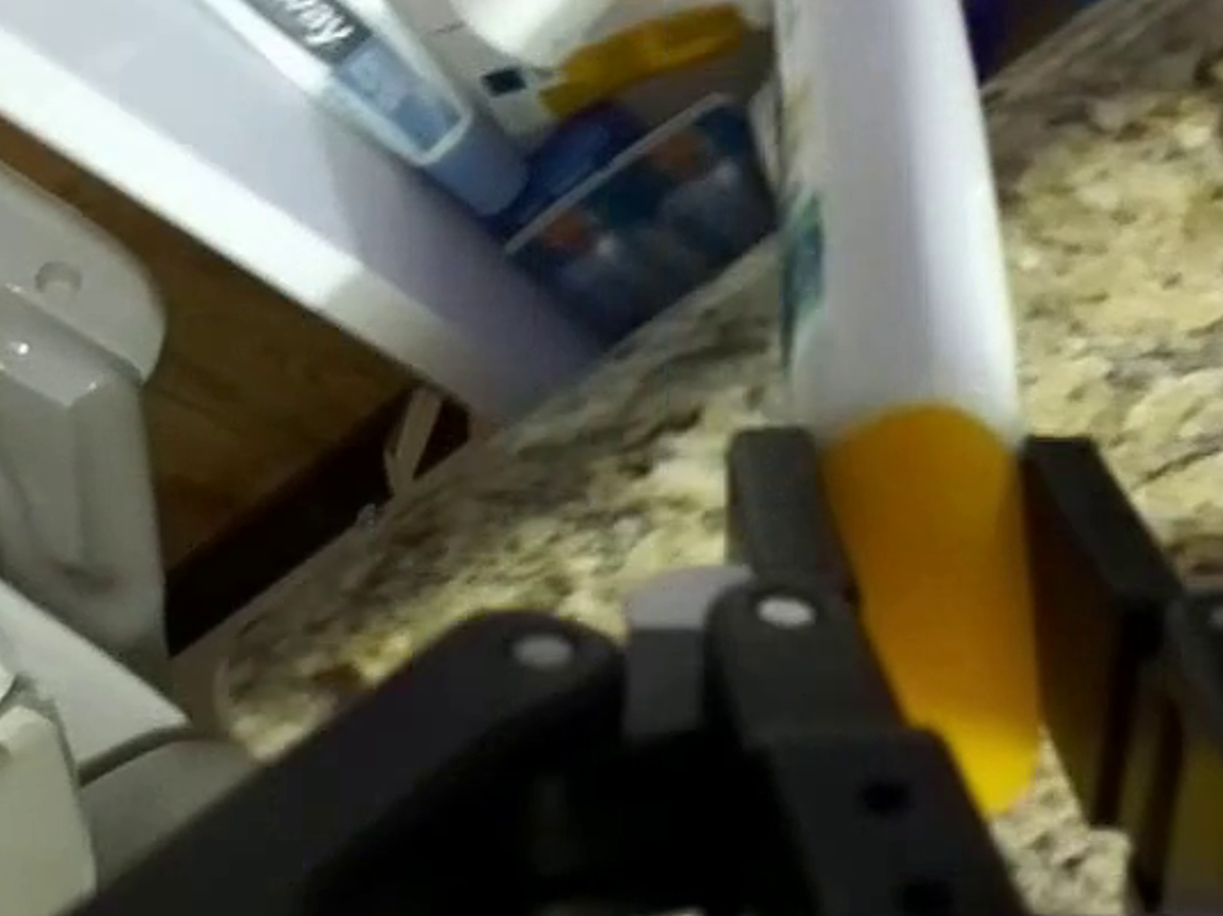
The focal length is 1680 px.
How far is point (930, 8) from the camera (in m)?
0.212
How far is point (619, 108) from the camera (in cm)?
38.3
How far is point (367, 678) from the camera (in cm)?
35.9
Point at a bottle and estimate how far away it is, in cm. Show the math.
Position in the image: (901, 342)
Edges: (781, 328), (1007, 309)
Size in the image = √((1007 − 781)² + (328 − 309)²) = 227 px
True size ≈ 2.5 cm
Depth = focal length × true size / size in the image = 1680 × 2.5 / 227 = 18.5 cm
